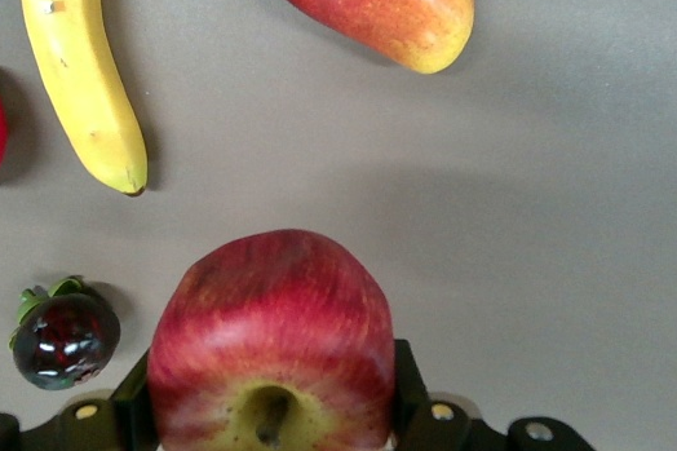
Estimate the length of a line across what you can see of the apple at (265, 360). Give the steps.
Physical span ≈ 6.2 cm
Edges: (149, 360), (393, 360)
Apparent span = 393 − 149 = 244 px
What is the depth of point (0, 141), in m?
0.279
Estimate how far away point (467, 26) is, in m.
0.233
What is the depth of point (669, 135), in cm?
28.2
